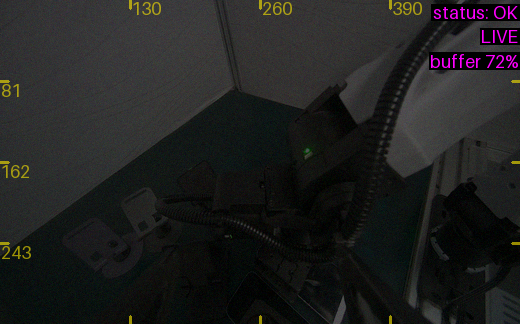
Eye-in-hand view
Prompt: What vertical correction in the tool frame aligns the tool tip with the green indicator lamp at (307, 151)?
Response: up 3.1 cm

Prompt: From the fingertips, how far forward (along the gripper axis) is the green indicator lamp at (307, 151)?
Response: 5.7 cm

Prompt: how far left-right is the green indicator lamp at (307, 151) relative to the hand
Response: right 3.8 cm

